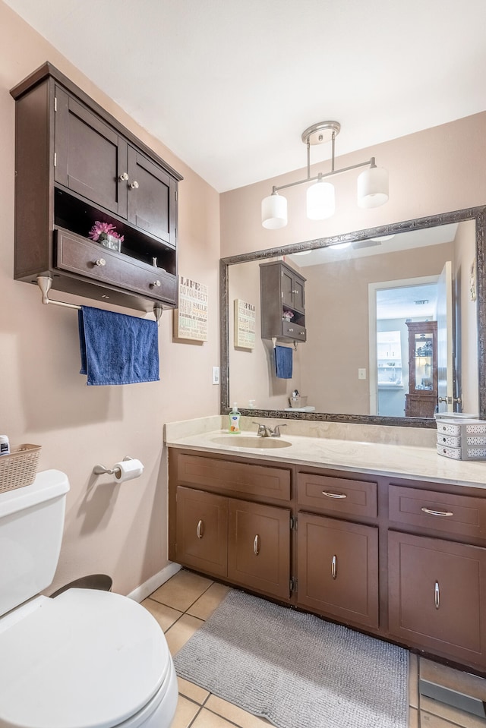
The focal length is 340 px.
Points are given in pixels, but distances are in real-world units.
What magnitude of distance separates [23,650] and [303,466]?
111 centimetres

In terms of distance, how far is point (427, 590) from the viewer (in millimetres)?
1290

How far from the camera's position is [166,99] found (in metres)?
1.61

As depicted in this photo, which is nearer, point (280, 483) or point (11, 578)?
point (11, 578)

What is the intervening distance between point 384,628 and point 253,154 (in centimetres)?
243

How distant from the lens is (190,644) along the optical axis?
1450 mm

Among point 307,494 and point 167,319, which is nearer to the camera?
point 307,494

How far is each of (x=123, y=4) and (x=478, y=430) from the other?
84.3 inches

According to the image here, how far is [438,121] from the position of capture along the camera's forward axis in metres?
1.72

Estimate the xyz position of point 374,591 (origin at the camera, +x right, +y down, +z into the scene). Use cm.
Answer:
(54, 93, 139)

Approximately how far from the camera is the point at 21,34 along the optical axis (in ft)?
4.11

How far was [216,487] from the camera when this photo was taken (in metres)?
1.78

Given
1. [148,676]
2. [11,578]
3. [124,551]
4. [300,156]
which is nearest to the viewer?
[148,676]

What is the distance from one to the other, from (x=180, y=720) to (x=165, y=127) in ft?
8.30

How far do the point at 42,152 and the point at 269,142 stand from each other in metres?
1.22

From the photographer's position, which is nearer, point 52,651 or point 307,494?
point 52,651

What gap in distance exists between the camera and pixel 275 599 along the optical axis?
166cm

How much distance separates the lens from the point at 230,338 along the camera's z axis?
7.70 ft

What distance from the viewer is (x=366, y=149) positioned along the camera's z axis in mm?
1920

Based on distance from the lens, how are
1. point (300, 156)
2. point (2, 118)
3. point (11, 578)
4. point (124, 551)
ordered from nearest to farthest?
point (11, 578)
point (2, 118)
point (124, 551)
point (300, 156)

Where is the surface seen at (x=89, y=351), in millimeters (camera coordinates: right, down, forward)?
(-620, -49, 1369)

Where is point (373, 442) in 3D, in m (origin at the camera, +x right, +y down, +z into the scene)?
(0.72, 0.43, 1.86)

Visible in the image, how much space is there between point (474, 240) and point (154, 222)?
155 centimetres
